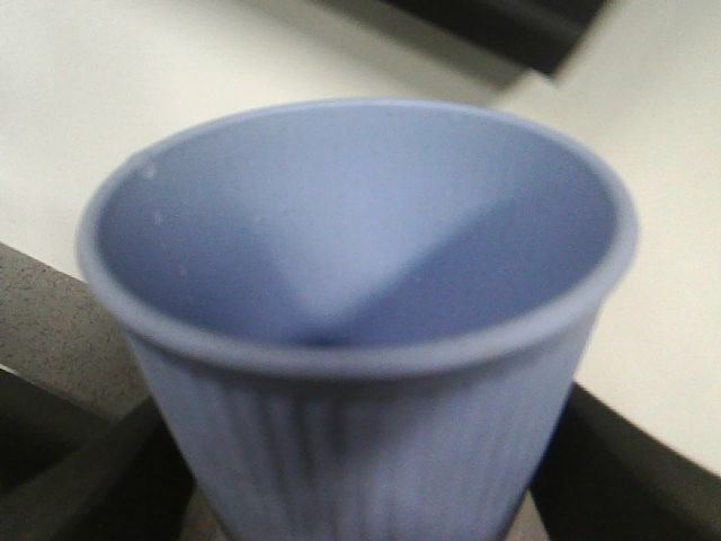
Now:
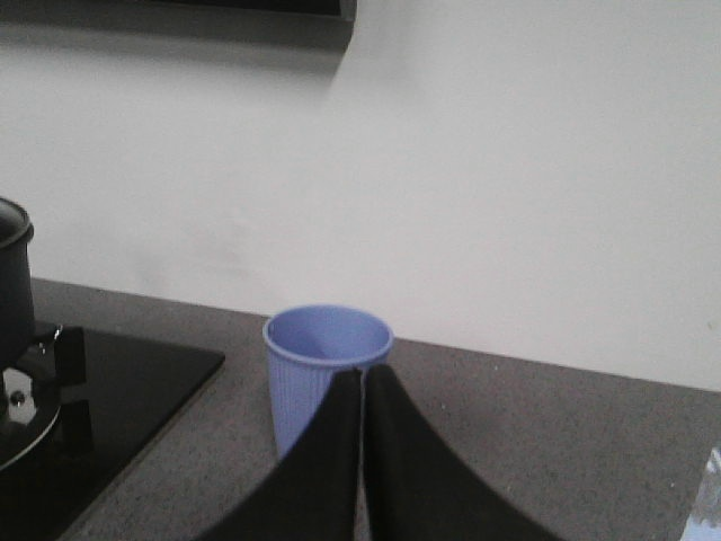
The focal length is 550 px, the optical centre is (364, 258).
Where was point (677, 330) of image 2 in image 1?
out of view
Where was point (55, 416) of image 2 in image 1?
out of view
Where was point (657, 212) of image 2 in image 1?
out of view
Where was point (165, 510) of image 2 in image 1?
out of view
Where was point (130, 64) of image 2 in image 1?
out of view
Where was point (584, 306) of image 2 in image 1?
hidden
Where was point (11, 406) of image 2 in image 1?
out of view
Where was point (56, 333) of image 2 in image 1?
out of view
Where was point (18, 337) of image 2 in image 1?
out of view
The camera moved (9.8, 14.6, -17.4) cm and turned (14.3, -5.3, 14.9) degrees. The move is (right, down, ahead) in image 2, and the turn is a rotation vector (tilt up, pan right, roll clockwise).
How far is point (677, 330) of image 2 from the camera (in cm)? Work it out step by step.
In image 1: out of view, so can't triangulate
Depth by eye ≈ 52.2 cm
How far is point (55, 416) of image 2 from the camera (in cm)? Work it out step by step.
In image 1: out of view, so can't triangulate
Depth by eye ≈ 39.6 cm
